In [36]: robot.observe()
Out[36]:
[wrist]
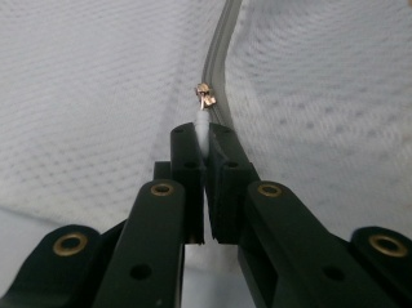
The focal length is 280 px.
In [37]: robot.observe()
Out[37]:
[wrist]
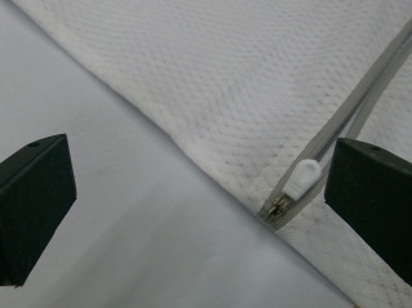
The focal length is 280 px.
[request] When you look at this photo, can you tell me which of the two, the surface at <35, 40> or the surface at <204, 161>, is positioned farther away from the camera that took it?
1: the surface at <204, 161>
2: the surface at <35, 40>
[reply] 2
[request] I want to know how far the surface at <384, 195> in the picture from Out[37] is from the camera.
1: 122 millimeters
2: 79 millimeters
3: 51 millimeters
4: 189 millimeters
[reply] 2
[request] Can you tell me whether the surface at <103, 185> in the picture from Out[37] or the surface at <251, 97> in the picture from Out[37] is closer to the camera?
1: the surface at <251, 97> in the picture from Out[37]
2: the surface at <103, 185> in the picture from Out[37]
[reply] 2
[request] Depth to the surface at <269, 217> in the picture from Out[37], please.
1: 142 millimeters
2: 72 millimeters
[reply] 1
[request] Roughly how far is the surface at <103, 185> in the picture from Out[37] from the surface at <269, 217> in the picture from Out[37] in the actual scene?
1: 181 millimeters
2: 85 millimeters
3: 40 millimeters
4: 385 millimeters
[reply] 2
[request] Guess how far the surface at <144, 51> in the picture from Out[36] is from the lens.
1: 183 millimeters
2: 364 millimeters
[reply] 1
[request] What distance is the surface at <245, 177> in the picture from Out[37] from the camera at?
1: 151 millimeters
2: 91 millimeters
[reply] 1
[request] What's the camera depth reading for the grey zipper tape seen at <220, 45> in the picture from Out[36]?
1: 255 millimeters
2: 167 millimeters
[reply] 2
